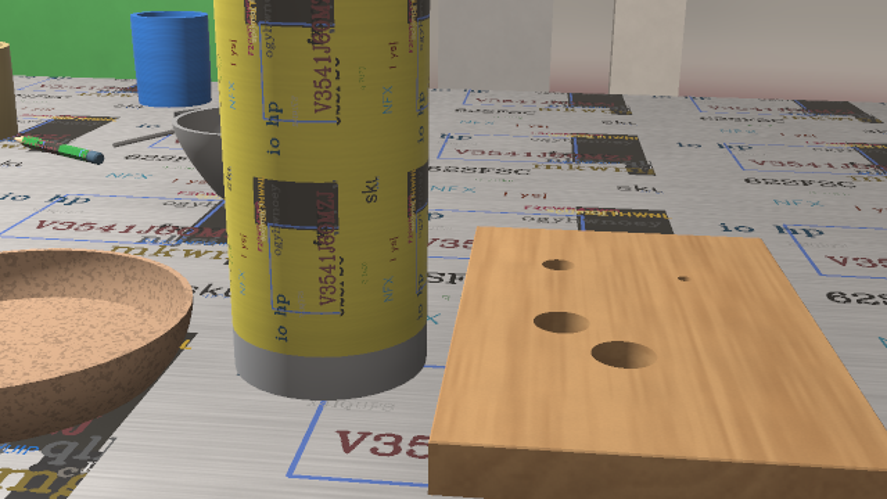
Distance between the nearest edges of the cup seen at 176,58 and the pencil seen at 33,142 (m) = 0.141
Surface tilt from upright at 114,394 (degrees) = 30
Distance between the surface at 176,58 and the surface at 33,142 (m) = 0.161
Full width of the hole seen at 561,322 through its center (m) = 0.019
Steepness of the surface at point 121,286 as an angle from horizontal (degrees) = 65
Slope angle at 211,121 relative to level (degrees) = 72
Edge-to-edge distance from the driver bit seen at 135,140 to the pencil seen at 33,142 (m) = 0.030
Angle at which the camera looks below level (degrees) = 19
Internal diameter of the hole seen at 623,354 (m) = 0.021
